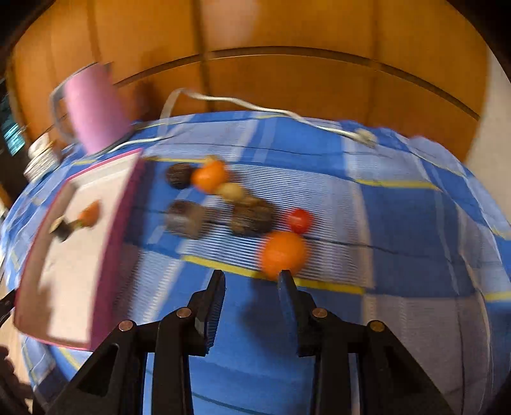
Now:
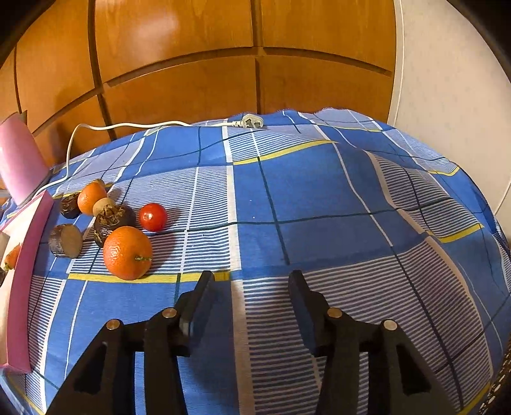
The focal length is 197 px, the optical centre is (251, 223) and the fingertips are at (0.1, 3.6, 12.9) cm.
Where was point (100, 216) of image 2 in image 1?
[245, 207]
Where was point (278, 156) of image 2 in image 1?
[396, 187]
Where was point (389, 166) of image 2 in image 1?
[470, 224]
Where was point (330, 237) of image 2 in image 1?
[426, 276]
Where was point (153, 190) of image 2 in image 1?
[281, 186]
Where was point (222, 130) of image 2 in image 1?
[341, 139]
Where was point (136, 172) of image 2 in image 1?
[252, 158]
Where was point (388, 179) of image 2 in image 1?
[467, 235]
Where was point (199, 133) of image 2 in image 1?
[318, 135]
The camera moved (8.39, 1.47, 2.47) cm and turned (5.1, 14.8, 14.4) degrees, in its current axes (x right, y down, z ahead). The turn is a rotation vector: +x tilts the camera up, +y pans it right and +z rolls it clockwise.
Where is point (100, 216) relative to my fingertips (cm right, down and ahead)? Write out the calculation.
In image 1: (245, 207)
Lens distortion: too large to triangulate
Depth ≈ 14.6 cm
Right of the camera ≈ -14.2 cm
Down from the camera ≈ -0.6 cm
Offset = (right, down, depth) - fingertips = (-14.2, -0.6, 14.6) - (0.1, 3.6, 12.9) = (-14.3, -4.2, 1.7) cm
If I closed now, would that point be between the fingertips? no
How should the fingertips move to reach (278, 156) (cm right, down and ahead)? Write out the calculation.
In image 1: (396, 187)
Lens distortion: too large to triangulate
Depth ≈ 23.4 cm
Right of the camera ≈ 3.4 cm
Down from the camera ≈ -8.3 cm
Offset = (right, down, depth) - fingertips = (3.4, -8.3, 23.4) - (0.1, 3.6, 12.9) = (3.3, -11.9, 10.5) cm
If I closed now, would that point be between the fingertips? no
